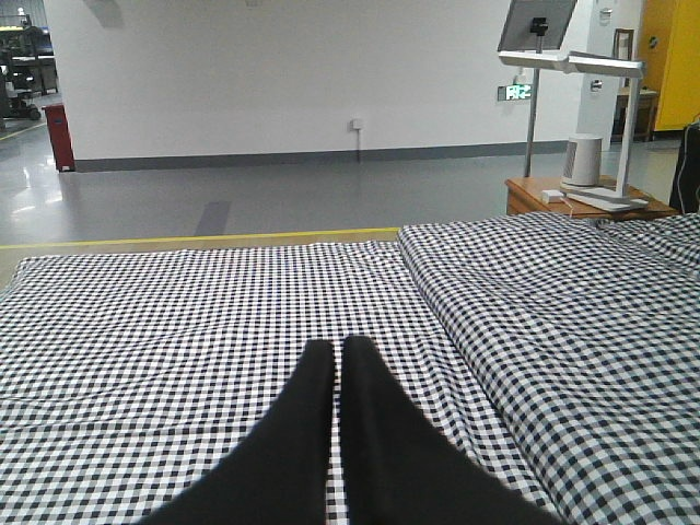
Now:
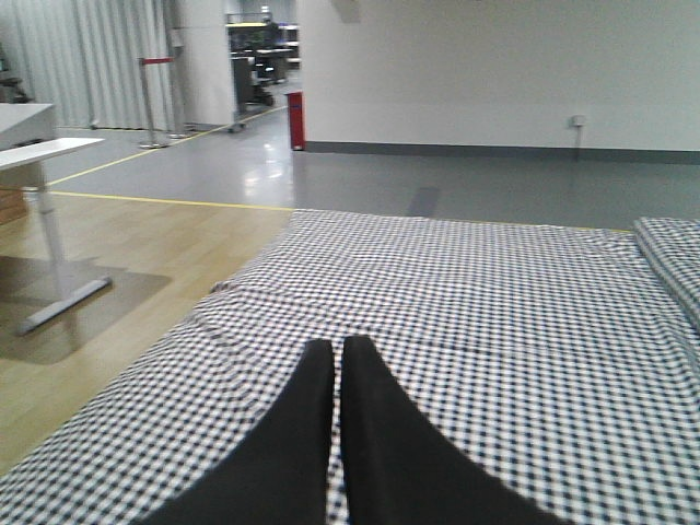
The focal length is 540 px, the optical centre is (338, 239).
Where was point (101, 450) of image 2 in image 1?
out of view
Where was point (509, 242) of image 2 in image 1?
[280, 268]
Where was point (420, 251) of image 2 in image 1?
[178, 295]
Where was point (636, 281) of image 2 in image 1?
[400, 297]
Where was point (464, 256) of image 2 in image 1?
[229, 294]
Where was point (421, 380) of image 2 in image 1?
[153, 491]
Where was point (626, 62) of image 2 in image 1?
[389, 67]
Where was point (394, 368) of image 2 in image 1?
[118, 481]
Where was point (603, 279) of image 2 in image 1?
[370, 300]
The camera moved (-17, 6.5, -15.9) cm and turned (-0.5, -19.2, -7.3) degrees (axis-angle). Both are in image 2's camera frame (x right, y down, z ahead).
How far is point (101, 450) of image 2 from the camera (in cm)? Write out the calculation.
In image 1: out of view, so can't triangulate
Depth: about 76.3 cm
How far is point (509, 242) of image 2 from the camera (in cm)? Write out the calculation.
In image 1: (280, 268)
Lens distortion: small
Without the rotation = (280, 268) rotated by (0.5, 19.2, 7.3) degrees = (460, 268)
Disparity in x = 460 - 509 = -49 px
Pixels from centre = 460 - 338 = 122 px
Depth = (focal length * move right - pixels from centre * move ahead) / disparity = (540 * (-17) - 122 * (-15.9)) / (-49) = (-9180 - (-1939.8)) / (-49) = -7240.2 / (-49) = 147.8 cm
